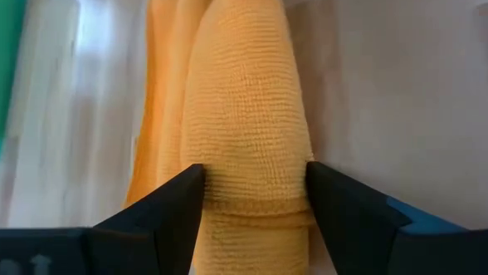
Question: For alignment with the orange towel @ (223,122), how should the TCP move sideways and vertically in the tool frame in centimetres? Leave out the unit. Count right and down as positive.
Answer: -1.2, -2.1

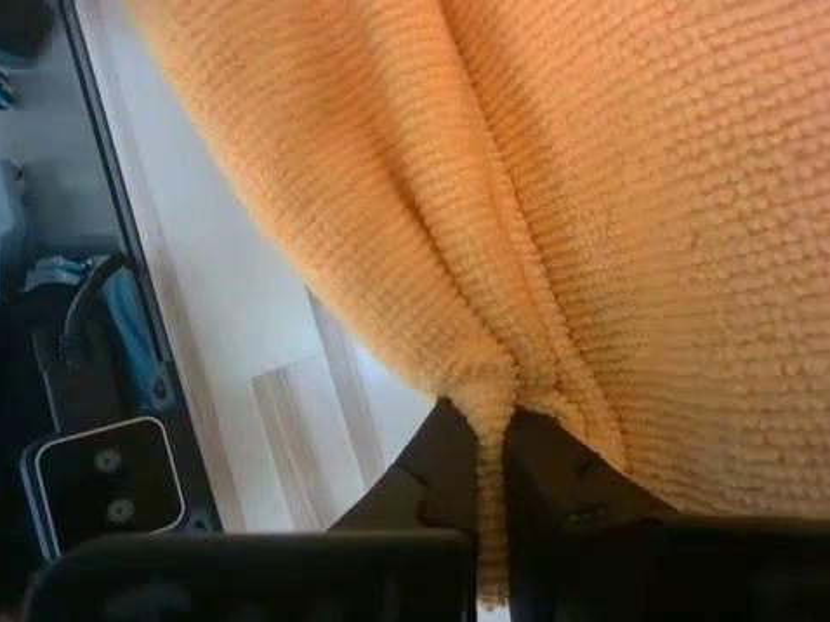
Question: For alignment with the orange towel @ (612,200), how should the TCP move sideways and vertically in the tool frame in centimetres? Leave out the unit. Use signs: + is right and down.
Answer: +2.0, -4.2

